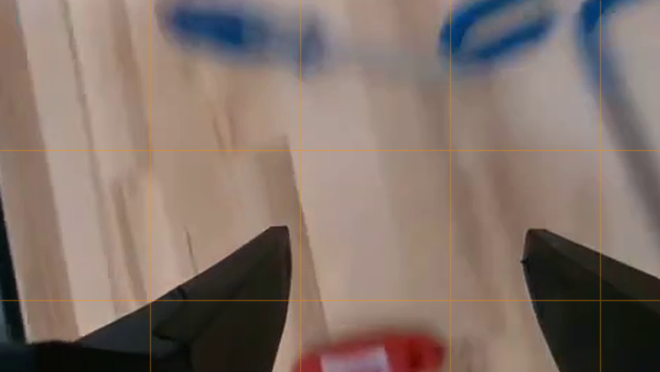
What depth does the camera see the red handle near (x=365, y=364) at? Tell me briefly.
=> Estimated at 21.4 cm.
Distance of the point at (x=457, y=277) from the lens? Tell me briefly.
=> Looks like 21.4 cm.
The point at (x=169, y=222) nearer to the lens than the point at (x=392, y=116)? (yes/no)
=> No.
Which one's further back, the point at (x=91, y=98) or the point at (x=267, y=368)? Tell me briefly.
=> The point at (x=91, y=98) sits farther back.
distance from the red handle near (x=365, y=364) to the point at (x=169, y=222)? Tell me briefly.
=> It comes to 14.2 cm.
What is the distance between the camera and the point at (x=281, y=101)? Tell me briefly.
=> Maybe 24.4 cm.
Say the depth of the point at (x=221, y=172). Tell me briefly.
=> It's 26.3 cm away.
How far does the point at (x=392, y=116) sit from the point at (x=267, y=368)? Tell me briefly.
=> Somewhere around 15.1 cm.
